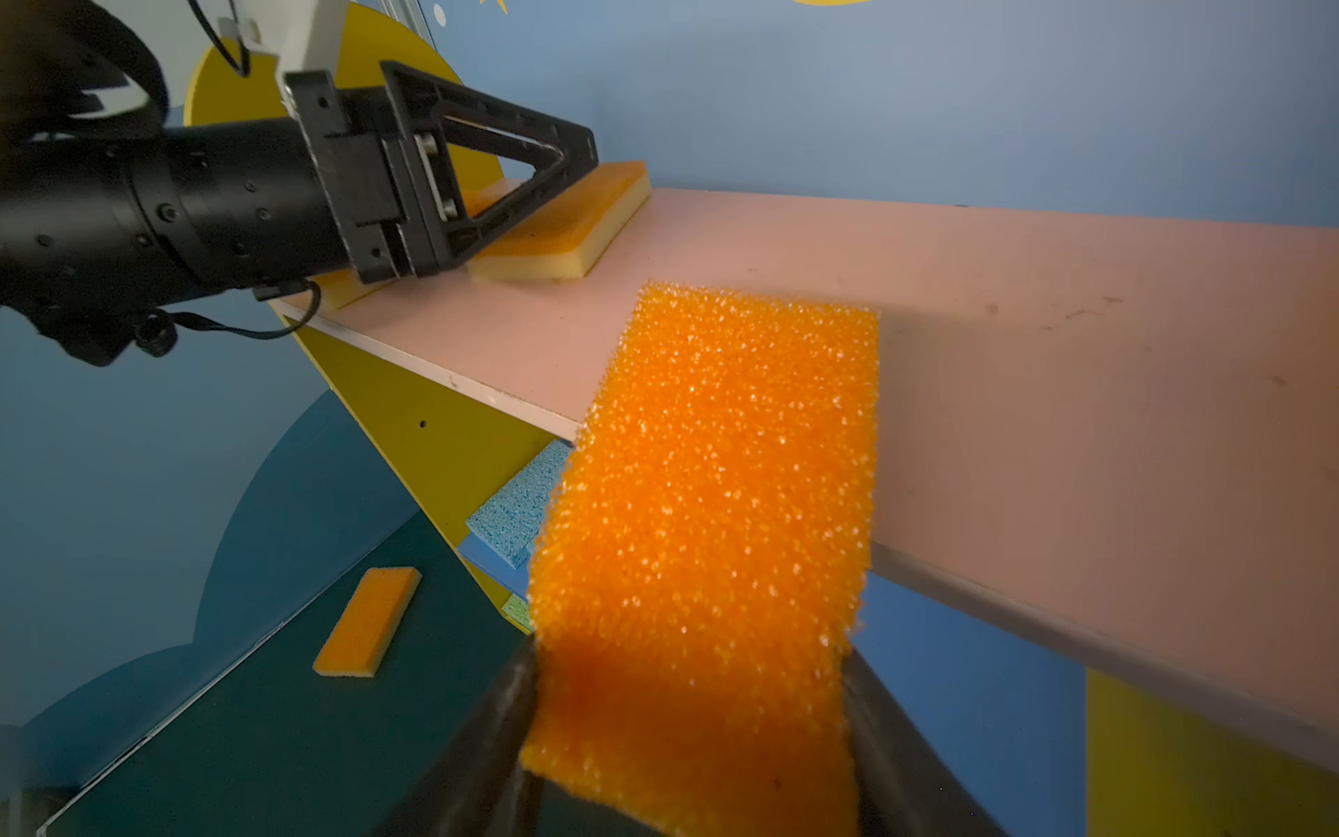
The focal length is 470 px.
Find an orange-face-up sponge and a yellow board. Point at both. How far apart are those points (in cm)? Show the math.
Orange-face-up sponge: pixel (699, 568), depth ~ 8.8 cm
Yellow board: pixel (1183, 777), depth ~ 21.0 cm
Offset in the image plane ~ 25.8 cm
Depth offset = 21.0 - 8.8 = 12.2 cm
Distance = sqrt(offset in the image plane**2 + depth offset**2) = sqrt(25.8**2 + 12.2**2) = 28.5 cm
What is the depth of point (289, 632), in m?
0.598
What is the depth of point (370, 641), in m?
0.549
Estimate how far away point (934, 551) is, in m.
0.112
